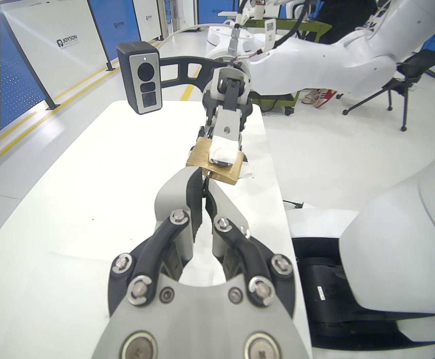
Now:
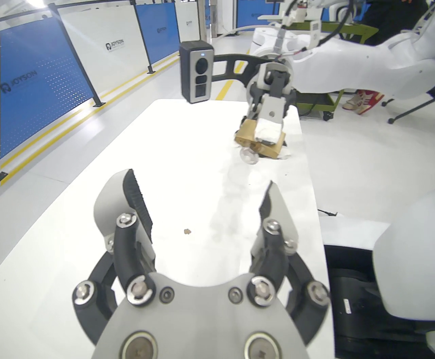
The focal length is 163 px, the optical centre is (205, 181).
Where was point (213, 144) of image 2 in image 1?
[178, 149]
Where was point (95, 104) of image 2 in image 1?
[48, 107]
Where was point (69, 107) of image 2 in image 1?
[20, 111]
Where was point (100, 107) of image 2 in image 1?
[55, 109]
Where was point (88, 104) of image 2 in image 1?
[42, 105]
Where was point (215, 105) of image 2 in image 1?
[177, 107]
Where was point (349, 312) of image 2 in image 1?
[323, 298]
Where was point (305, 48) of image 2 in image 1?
[260, 50]
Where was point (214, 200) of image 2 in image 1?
hidden
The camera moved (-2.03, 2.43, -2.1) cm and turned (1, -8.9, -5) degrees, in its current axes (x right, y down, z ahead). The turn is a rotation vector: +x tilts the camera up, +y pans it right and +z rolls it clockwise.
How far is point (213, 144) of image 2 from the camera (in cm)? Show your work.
Match in image 1: (178, 149)
Lens distortion: small
Corrected for the turn = (178, 149) rotated by (-1, 8.9, 5) degrees = (206, 151)
Shift in x = 206 - 213 = -7 px, too small to triangulate
Estimated depth: about 48.1 cm
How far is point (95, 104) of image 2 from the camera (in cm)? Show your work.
Match in image 1: (48, 107)
Lens distortion: too large to triangulate
Estimated depth: about 220.9 cm
